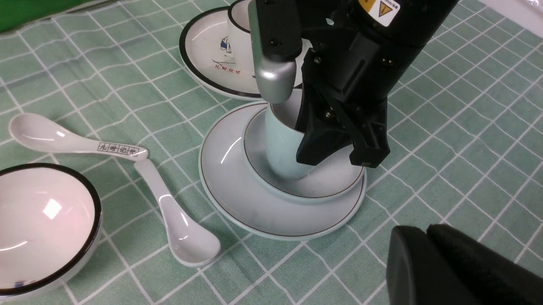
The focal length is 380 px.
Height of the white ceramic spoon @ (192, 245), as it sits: 1 inch
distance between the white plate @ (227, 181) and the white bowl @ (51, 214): 6 inches
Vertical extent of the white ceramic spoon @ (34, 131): 1 inch
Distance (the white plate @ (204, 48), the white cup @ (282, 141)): 9 inches
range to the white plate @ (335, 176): 17 inches
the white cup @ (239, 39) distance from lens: 18 inches
